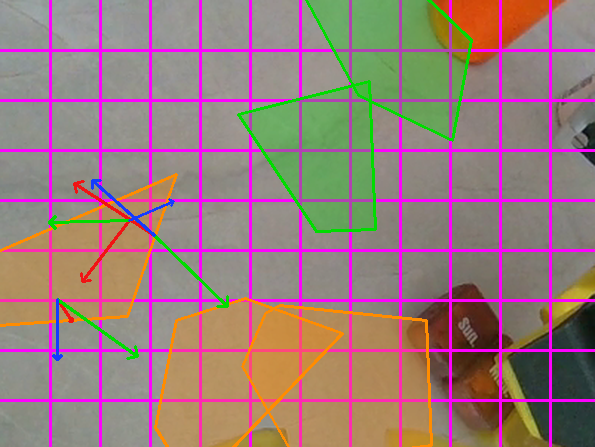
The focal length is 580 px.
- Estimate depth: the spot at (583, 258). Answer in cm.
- The camera is 33.4 cm from the spot at (583, 258).
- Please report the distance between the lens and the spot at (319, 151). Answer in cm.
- Roughly 27.9 cm from the viewpoint.
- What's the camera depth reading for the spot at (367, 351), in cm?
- 25.6 cm from the camera.
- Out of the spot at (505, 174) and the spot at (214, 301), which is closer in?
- The spot at (214, 301).
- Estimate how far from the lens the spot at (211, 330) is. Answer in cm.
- That's 23.1 cm.
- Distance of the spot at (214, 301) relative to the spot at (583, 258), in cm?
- Around 22.6 cm, point to point.
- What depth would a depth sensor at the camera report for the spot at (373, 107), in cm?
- Around 30.2 cm.
